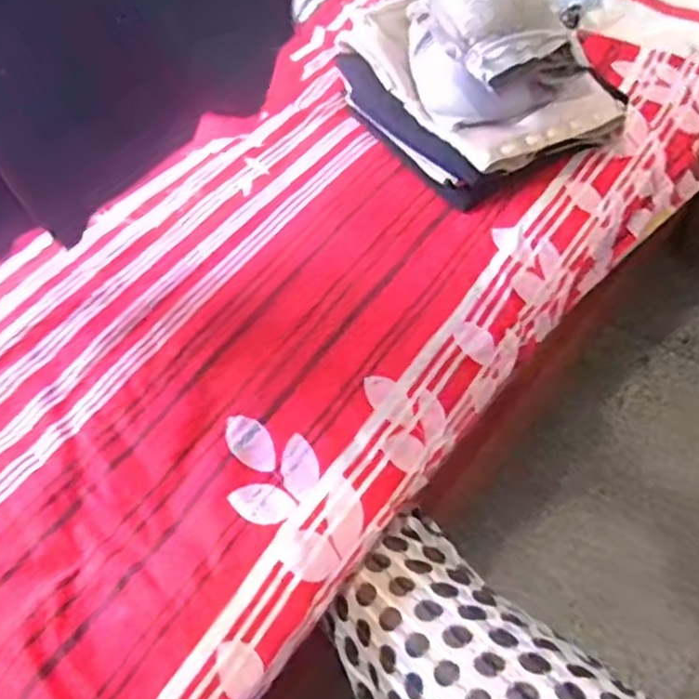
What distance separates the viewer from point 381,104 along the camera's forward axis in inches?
31.96

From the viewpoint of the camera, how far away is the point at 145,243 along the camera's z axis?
0.735 metres

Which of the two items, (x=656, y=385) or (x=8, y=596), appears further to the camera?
(x=656, y=385)

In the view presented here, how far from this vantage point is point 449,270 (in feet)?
2.370

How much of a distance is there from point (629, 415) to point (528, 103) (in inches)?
24.10

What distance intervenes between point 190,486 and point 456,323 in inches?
11.91

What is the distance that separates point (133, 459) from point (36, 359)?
155mm

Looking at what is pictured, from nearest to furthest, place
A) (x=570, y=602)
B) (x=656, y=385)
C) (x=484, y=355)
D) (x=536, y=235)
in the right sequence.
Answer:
(x=484, y=355), (x=536, y=235), (x=570, y=602), (x=656, y=385)

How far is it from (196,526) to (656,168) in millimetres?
685

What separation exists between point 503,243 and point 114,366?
1.375ft

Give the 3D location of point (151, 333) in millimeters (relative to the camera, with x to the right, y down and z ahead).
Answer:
(-194, -16, 654)

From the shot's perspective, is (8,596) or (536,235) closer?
(8,596)

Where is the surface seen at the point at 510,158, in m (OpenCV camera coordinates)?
(0.167, -0.200, 0.735)

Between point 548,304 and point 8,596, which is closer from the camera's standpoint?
point 8,596

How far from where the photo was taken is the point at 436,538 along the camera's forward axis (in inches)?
24.57

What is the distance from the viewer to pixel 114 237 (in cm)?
73.9

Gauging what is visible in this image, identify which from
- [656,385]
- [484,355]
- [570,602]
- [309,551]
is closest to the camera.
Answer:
[309,551]

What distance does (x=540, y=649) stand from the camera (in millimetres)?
526

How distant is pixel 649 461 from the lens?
1105mm

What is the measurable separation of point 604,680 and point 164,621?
1.071 ft

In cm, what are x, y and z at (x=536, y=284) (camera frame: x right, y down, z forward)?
(19.0, -6.6, 71.8)

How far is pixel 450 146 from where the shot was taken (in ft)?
2.468

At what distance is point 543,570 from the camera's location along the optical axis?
0.995 meters
